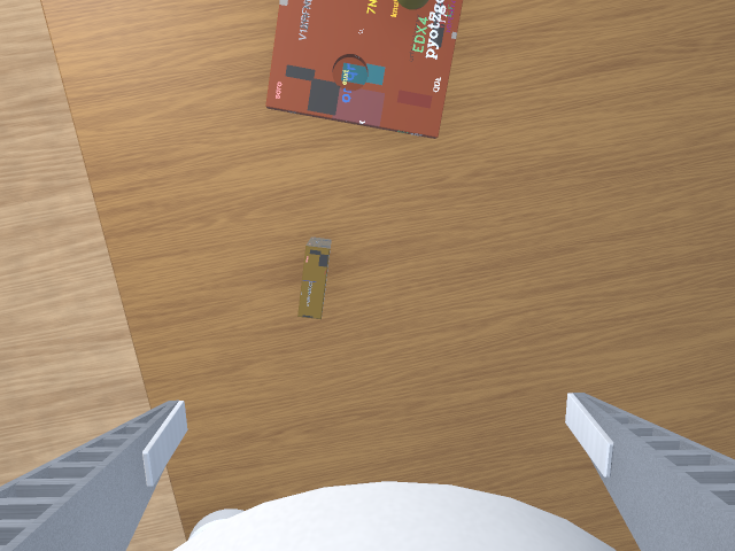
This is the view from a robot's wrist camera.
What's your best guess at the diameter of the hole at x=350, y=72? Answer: 3 cm
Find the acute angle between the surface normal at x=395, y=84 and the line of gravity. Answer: 0 degrees
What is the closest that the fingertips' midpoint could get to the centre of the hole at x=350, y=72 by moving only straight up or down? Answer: 16 cm
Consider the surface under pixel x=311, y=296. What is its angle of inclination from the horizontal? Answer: 0 degrees
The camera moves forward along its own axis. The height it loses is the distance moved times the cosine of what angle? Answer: 9 degrees
